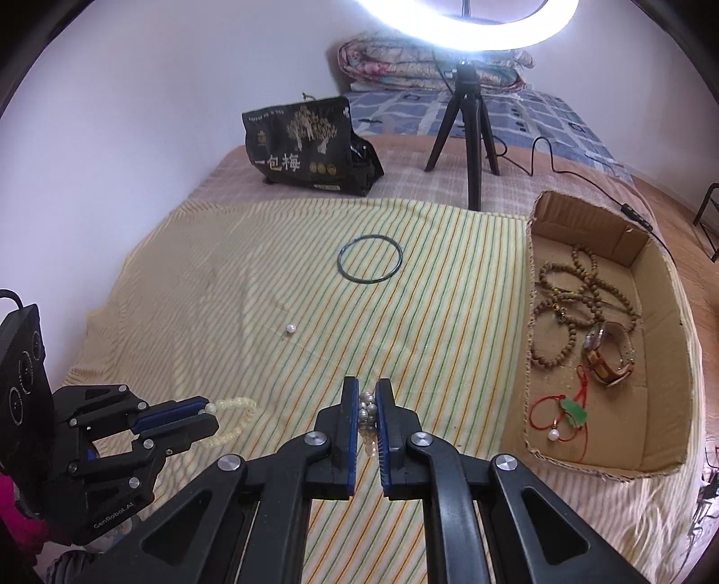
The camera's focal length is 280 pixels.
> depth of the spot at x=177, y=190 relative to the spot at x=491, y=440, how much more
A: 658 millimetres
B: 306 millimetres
B
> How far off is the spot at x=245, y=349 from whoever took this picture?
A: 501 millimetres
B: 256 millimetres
B
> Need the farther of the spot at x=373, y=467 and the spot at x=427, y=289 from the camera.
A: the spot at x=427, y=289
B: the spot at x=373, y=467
A
